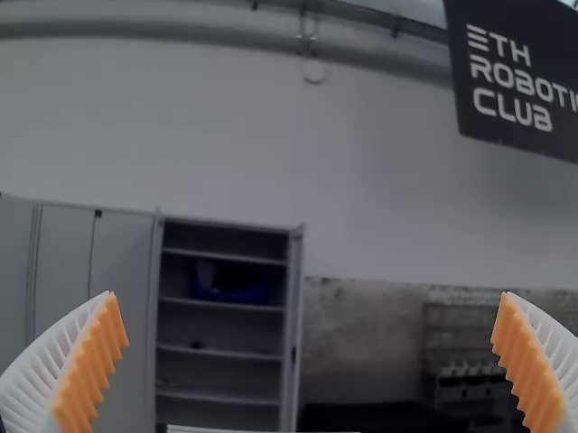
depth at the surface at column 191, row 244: 12 feet.
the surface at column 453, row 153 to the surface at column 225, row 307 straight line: 8 feet.
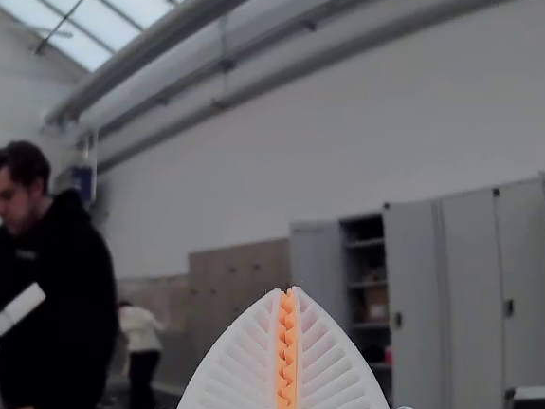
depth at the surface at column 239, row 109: 18 feet.
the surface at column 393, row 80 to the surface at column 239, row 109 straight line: 6 feet.
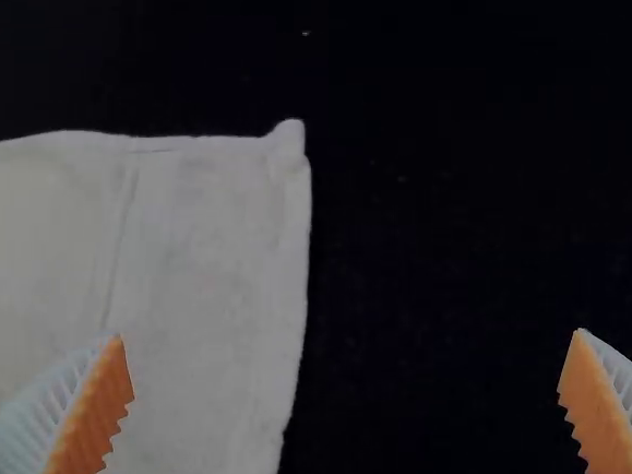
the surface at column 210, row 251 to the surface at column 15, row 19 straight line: 1 foot.
